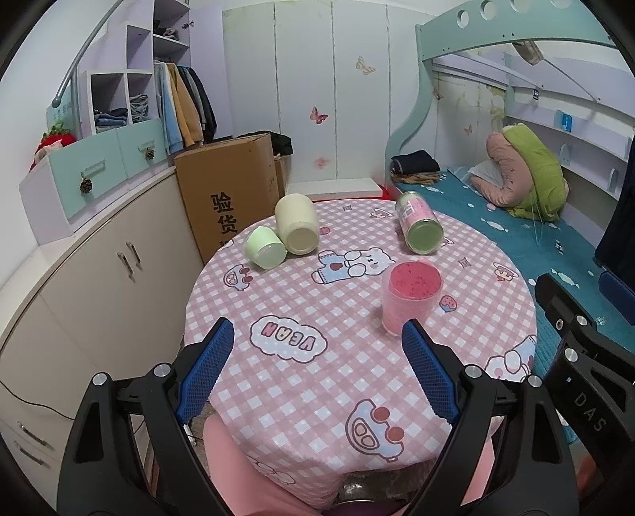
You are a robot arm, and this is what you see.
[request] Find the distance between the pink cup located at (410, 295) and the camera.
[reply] Roughly 23.8 cm.
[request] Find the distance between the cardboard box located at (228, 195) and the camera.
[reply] Roughly 109.2 cm.
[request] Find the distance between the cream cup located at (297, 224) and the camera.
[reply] Roughly 38.5 cm.
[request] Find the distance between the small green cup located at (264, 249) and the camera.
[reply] Roughly 36.9 cm.
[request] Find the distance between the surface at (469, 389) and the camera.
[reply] Roughly 6.1 cm.
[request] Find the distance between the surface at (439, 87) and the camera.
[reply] Roughly 136.2 cm.
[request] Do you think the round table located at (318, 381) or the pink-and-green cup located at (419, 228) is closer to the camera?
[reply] The round table.
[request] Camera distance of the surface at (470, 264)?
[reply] Roughly 36.2 cm.
